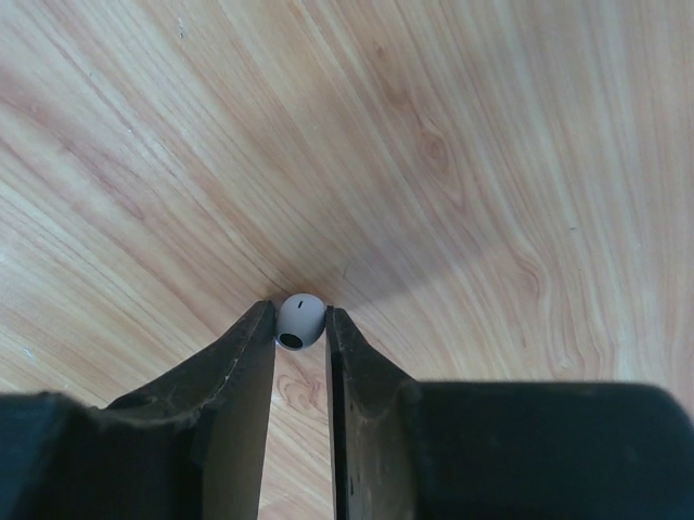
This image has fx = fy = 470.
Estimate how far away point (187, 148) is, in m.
0.117
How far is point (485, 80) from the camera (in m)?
0.113
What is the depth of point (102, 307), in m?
0.146
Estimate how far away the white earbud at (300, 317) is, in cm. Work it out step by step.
Real size ≈ 1.7 cm
Opposite edges: (297, 349), (303, 294)
Apparent size = √((303 - 297)² + (349 - 294)²) = 55 px
Depth = focal length × real size / apparent size = 470 × 1.7 / 55 = 14.5 cm
